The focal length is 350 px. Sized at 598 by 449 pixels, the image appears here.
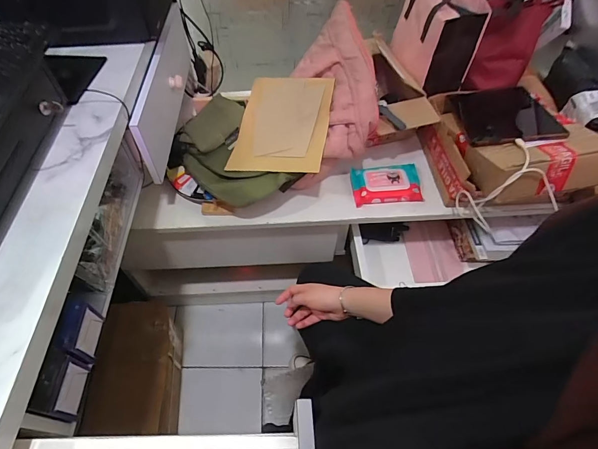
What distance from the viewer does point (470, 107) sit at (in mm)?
897

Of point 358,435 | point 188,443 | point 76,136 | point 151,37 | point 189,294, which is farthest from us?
point 189,294

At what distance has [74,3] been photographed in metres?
0.624

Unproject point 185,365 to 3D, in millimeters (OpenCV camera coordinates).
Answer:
(-355, 439, 1076)

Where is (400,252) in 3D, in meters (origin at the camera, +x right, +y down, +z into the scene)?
(0.259, 0.074, 0.953)

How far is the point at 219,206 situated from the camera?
78.0 cm

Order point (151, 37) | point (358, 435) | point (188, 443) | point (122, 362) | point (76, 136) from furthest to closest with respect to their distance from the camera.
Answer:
point (122, 362) → point (151, 37) → point (76, 136) → point (188, 443) → point (358, 435)

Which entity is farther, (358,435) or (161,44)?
(161,44)

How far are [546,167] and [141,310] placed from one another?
0.943 metres

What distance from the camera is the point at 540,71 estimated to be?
0.944 m

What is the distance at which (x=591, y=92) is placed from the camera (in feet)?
2.595

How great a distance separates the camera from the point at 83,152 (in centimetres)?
49.7

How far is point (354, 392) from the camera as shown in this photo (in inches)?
11.49

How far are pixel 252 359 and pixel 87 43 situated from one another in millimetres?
955

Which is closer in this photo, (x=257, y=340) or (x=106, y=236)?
(x=106, y=236)

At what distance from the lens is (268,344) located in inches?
52.64

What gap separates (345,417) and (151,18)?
73.5 cm

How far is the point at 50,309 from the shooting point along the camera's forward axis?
1.229ft

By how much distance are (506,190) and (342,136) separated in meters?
0.313

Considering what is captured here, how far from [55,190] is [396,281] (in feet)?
2.686

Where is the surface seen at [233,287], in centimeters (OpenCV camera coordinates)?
(-21.6, 20.5, 114.0)

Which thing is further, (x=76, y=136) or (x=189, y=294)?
(x=189, y=294)

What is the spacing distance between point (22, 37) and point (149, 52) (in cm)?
25.2
